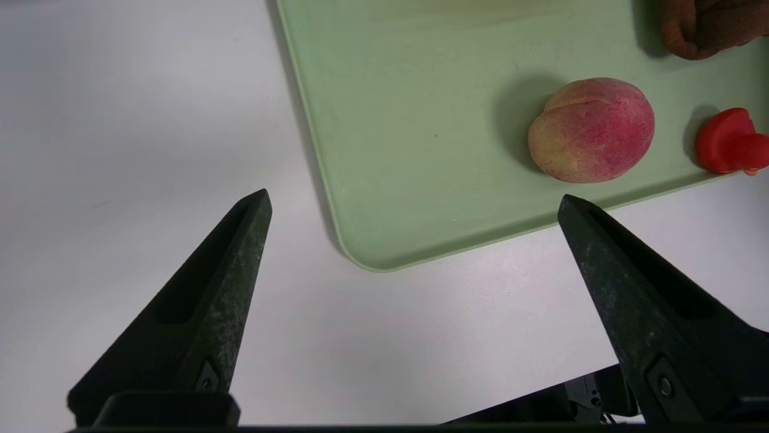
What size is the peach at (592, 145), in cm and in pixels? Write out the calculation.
Real size ≈ 6.7 cm
Endpoints: (587, 79), (595, 182)
Size in the image = √((595 − 587)² + (182 − 79)²) = 103 px
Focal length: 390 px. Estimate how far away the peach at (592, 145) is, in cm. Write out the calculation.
Depth = focal length × real size ÷ size in the image = 390 × 6.7 ÷ 103 = 25.4 cm
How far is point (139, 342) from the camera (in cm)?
7.0
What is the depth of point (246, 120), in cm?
26.7
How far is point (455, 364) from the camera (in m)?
0.31
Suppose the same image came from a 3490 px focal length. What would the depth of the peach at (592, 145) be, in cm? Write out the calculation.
Depth = focal length × real size ÷ size in the image = 3490 × 6.7 ÷ 103 = 227.0 cm
